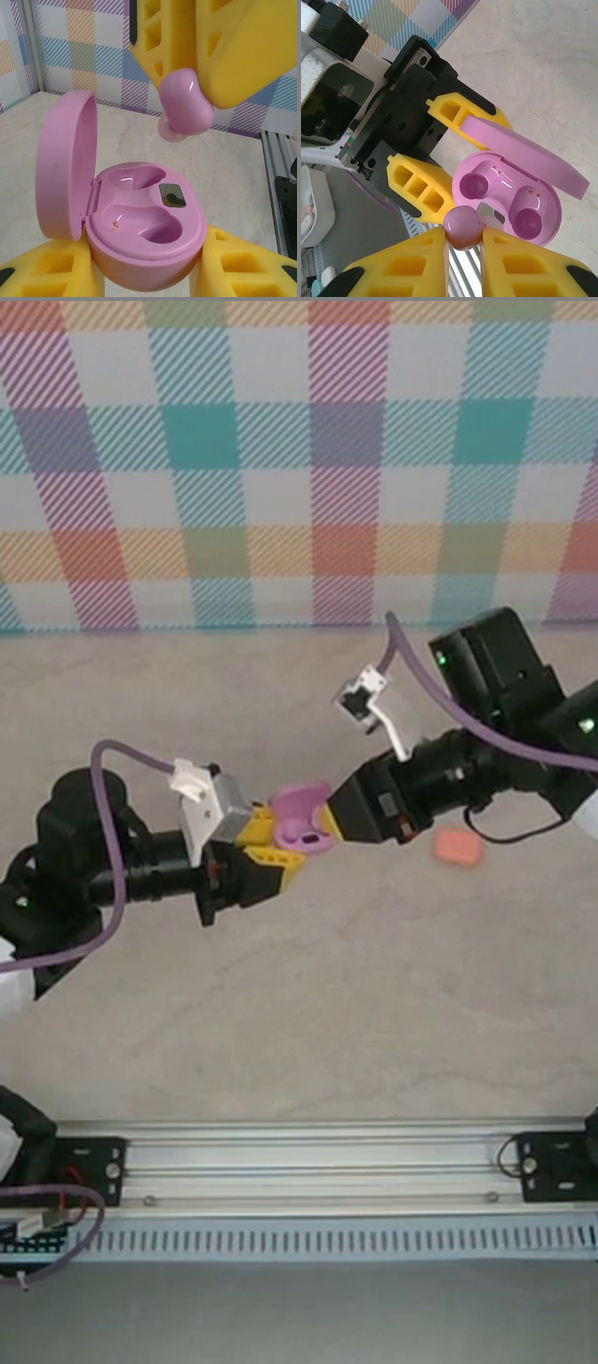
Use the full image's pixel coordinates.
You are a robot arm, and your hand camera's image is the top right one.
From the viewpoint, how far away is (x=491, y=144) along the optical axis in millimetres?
94

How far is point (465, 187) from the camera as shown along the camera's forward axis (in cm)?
13.3

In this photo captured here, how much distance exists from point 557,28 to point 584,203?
32.2 cm

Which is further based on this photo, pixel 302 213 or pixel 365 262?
pixel 302 213

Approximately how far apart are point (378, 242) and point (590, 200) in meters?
0.475

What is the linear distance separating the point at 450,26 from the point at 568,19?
14.23 inches

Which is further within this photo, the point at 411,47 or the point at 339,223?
the point at 339,223

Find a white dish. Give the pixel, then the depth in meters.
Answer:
[306,207], 0.810 meters

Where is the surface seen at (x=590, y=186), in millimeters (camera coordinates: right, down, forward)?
(207, 56, 346)

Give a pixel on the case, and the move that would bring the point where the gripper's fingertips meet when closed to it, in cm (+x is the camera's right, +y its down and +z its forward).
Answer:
(509,198), offset (2.5, -1.1, 2.8)

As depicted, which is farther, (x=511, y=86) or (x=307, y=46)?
(x=511, y=86)

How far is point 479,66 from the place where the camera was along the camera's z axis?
539mm

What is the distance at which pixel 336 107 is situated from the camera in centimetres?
10.8

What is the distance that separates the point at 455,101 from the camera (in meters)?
0.138

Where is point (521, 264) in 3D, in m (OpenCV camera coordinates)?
(0.021, 0.034, 0.070)

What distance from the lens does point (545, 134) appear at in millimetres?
408

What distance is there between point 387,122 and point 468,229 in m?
0.096

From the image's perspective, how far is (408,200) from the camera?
0.140 m

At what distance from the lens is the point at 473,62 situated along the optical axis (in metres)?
0.552
